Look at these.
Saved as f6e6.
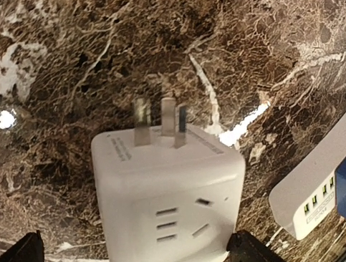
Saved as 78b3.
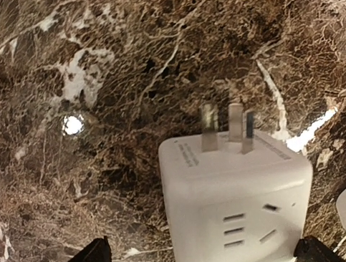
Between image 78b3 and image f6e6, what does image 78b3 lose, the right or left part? right
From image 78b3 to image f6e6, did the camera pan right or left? right
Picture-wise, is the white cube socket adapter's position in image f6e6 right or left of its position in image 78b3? left
